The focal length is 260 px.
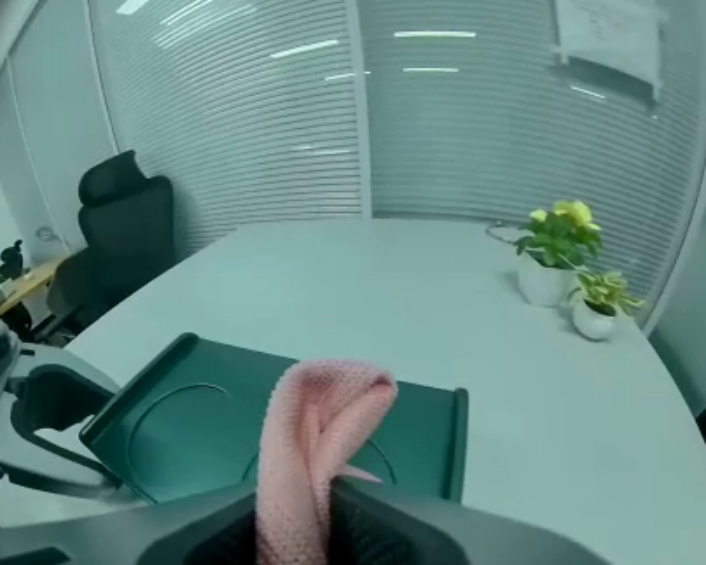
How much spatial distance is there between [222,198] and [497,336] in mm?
972

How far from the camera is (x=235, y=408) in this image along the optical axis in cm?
14.9

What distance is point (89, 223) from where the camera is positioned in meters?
0.815

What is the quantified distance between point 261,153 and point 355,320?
734 mm

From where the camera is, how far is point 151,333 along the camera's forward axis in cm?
33.9

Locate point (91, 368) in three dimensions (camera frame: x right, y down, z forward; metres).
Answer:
(-0.216, 0.061, 0.148)

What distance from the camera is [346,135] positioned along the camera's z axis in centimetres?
75.1

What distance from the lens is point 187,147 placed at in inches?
33.34

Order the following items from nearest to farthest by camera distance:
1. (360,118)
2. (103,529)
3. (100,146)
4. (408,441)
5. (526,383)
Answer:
(103,529) → (408,441) → (526,383) → (360,118) → (100,146)

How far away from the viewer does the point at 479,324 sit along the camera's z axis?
332 millimetres

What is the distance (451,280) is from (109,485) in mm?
490

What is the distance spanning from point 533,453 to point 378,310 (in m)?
0.248

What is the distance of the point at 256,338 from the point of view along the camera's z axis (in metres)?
0.317

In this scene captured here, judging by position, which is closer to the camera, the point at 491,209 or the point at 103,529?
the point at 103,529

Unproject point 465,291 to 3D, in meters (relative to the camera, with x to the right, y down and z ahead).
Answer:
(0.177, 0.010, 0.410)

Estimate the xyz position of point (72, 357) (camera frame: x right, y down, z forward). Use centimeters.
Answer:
(-22.7, 4.9, 13.8)

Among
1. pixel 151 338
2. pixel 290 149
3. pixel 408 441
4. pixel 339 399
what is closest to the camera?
pixel 339 399

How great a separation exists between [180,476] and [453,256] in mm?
549

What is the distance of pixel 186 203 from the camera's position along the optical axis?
0.956 meters

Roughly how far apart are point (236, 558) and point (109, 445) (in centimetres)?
14.8

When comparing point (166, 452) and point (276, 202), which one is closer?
point (166, 452)

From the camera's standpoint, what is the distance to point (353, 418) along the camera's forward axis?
3.68 inches

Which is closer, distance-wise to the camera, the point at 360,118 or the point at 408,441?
the point at 408,441
